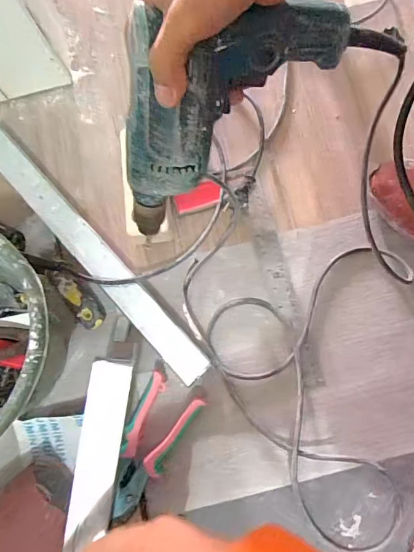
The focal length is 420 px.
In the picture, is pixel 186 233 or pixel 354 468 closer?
pixel 354 468

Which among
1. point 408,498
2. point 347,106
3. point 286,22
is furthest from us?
point 347,106

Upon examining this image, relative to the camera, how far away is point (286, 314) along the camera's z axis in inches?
21.04

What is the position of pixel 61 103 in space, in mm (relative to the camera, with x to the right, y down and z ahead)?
(-215, -256, 634)

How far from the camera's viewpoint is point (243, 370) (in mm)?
524

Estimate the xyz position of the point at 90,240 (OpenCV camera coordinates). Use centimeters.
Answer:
(-14.8, -4.5, 54.7)

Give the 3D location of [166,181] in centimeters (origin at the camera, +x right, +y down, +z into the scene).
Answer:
(-3.5, -8.4, 37.1)

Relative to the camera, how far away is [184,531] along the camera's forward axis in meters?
0.332

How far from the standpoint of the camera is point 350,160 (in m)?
0.577

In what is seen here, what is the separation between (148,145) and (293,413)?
1.165 ft

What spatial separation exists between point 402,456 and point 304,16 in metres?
0.473

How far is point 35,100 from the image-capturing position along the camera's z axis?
2.082 feet

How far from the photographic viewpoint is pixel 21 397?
0.382 metres

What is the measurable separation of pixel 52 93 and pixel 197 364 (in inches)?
17.91

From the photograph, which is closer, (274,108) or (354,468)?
(354,468)

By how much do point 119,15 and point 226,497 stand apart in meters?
0.712

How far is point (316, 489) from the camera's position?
0.492 meters

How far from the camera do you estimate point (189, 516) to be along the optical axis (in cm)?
49.4

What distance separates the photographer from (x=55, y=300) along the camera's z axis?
572 mm

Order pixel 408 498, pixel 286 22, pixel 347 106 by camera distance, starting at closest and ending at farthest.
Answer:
pixel 286 22 → pixel 408 498 → pixel 347 106

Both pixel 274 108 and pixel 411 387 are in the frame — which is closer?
pixel 411 387

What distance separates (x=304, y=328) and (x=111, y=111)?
419mm

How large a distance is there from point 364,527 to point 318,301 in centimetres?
26.6
